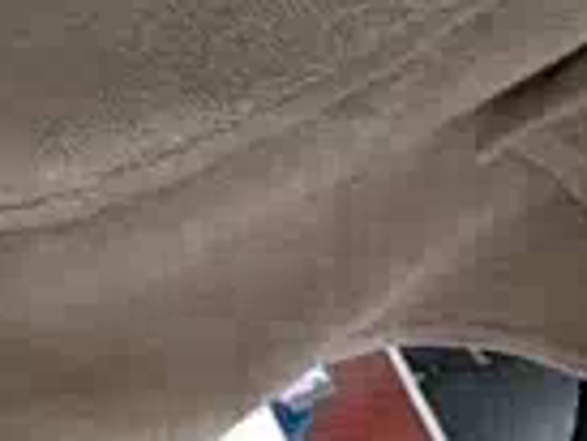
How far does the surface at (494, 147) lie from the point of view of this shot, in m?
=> 0.253
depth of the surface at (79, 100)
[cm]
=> 20.3
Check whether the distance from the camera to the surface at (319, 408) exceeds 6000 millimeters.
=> nope
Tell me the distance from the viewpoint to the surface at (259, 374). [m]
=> 0.274
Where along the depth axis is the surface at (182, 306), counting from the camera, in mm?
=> 261
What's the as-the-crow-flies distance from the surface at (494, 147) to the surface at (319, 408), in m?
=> 2.308
